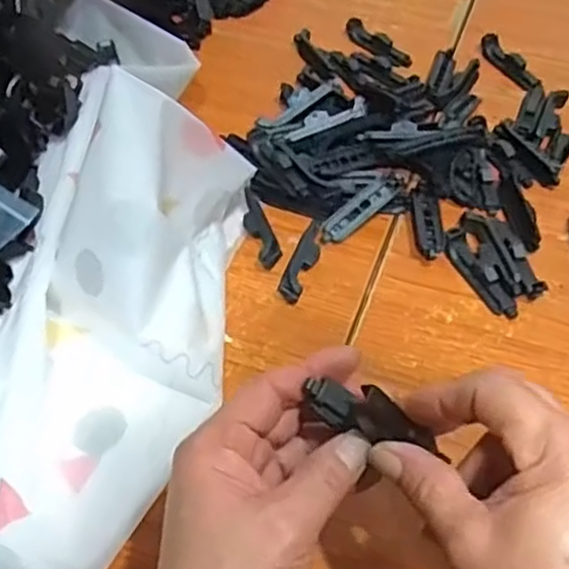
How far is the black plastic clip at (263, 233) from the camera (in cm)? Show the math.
Opposite edges: (245, 188), (278, 262)
Real size ~ 6.0 cm
Size in pixels = sqrt((278 - 245)**2 + (262 - 188)**2) = 81 px
Focal length ~ 730 px
Distance from the camera = focal length * real size / size in pixels = 730 * 6.0 / 81 = 54.1 cm
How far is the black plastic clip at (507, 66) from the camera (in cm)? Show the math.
Opposite edges: (482, 36), (539, 85)
Real size ~ 6.8 cm
Size in pixels = sqrt((539 - 482)**2 + (85 - 36)**2) = 75 px
Distance from the camera = focal length * real size / size in pixels = 730 * 6.8 / 75 = 66.2 cm
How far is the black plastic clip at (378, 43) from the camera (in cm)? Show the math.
Opposite edges: (345, 25), (411, 64)
Real size ~ 7.1 cm
Size in pixels = sqrt((411 - 345)**2 + (64 - 25)**2) = 77 px
Distance from the camera = focal length * real size / size in pixels = 730 * 7.1 / 77 = 67.3 cm
